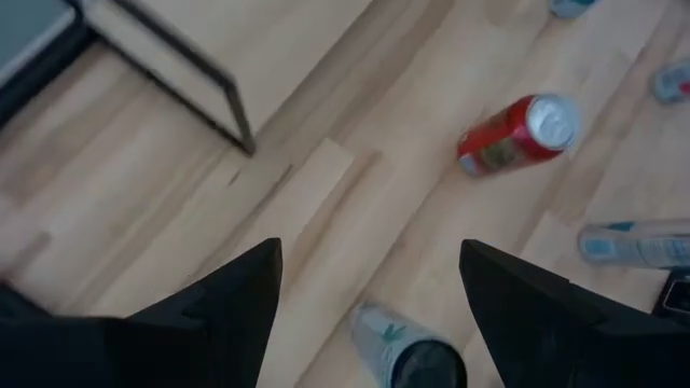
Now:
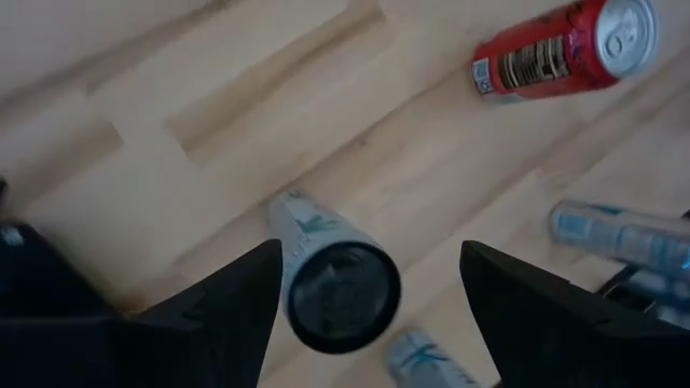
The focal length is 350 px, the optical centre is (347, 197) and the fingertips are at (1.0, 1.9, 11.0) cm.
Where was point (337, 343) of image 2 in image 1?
out of view
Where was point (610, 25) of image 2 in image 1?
[539, 120]
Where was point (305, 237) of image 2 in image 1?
[388, 347]
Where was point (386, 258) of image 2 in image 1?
[448, 346]
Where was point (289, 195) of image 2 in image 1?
[362, 307]
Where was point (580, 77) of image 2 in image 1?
[535, 155]
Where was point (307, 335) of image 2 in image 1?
out of view
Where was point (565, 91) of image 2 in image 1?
[530, 163]
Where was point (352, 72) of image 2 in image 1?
[374, 199]
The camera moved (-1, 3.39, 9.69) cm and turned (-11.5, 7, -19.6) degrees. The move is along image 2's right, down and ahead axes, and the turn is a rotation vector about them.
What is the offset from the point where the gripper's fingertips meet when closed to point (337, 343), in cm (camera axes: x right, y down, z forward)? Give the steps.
Same point in image 1: out of view, so can't triangulate
Estimated depth ≈ 16.0 cm
Right of the camera = (x − centre x) × depth / focal length = (337 − 347) × 16.0 / 350 = -0.5 cm
Down from the camera = (y − centre y) × depth / focal length = (343 − 197) × 16.0 / 350 = 6.7 cm
Offset = (right, down, depth) − fingertips = (-0.5, 6.7, 16.0) − (1.0, 1.9, 11.0) = (-1.5, 4.8, 5.0) cm
Between the fingers? no
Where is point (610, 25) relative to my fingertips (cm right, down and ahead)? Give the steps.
Same point in image 1: (539, 120)
Lens distortion: small
Corrected for the turn = (539, 120) rotated by (11.5, -7, 19.6) degrees = (520, 114)
Parallax in x = 520 − 610 = -90 px
Pixels from centre = 520 − 347 = 173 px
Depth = (focal length × move right − pixels from centre × move ahead) / parallax = (350 × (-1) − 173 × 9.69) / (-90) = (-350 − 1676.37) / (-90) = -2026.37 / (-90) = 22.5 cm
Right of the camera ≈ 17.1 cm
Down from the camera ≈ -11.2 cm
Offset = (right, down, depth) − fingertips = (17.1, -11.2, 22.5) − (1.0, 1.9, 11.0) = (16.1, -13.1, 11.5) cm
Between the fingers? no
